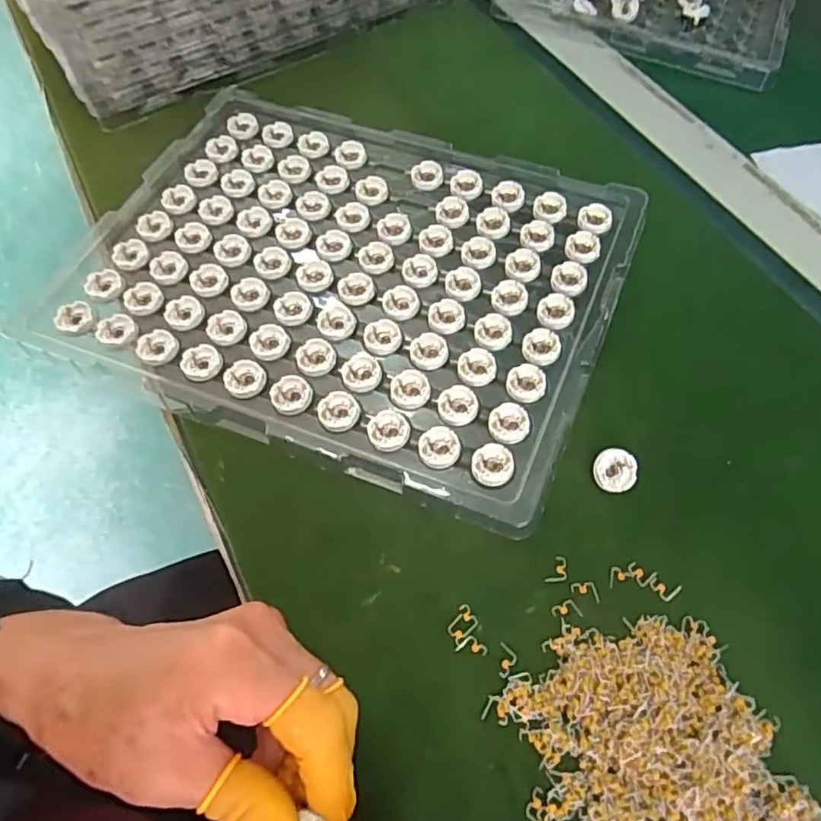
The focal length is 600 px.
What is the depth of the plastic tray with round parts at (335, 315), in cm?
39.9
